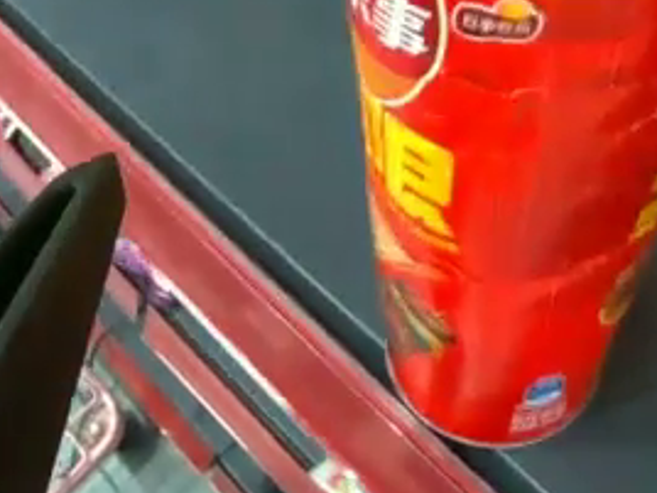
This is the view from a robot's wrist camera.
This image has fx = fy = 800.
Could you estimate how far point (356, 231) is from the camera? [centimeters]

28.8

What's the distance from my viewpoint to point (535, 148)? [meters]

0.120

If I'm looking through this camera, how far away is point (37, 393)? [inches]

3.7

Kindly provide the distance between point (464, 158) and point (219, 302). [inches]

7.5

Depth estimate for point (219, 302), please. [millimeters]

303

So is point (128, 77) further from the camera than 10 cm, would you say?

Yep

